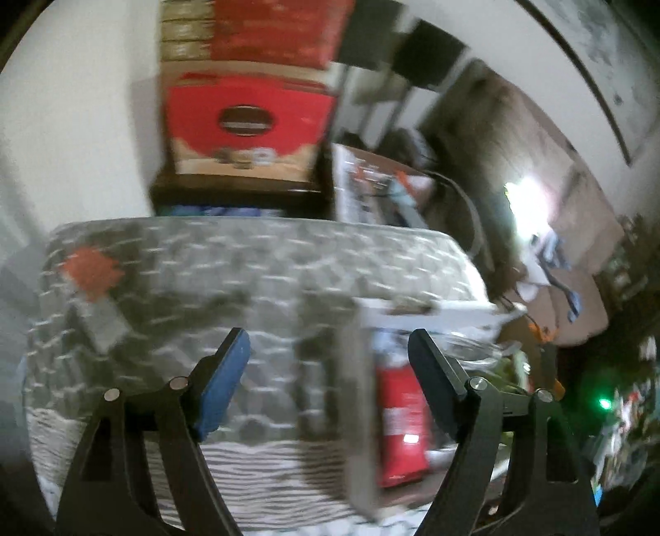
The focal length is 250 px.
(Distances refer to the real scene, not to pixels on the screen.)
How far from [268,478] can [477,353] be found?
0.27 metres

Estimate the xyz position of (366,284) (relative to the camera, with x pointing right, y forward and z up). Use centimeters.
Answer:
(4.5, 28.7, -2.1)

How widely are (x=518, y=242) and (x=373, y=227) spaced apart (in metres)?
0.37

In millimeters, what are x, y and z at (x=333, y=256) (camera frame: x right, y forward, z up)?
(7, 292, 11)

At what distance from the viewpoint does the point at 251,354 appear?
0.21 m

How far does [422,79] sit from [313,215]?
0.56 m

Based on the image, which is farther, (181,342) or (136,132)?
(136,132)

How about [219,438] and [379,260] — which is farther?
[379,260]

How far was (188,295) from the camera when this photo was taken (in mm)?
221

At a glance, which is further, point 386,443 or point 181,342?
point 181,342

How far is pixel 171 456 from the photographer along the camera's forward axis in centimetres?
4.1

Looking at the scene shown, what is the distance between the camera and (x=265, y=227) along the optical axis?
28.5 centimetres

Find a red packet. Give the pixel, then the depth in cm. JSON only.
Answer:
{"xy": [402, 421], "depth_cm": 16.0}

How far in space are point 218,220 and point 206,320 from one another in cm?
11.9

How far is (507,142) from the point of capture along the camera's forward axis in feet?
2.07

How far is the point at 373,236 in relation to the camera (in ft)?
1.07

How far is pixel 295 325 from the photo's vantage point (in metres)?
0.24

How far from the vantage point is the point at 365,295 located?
280 millimetres
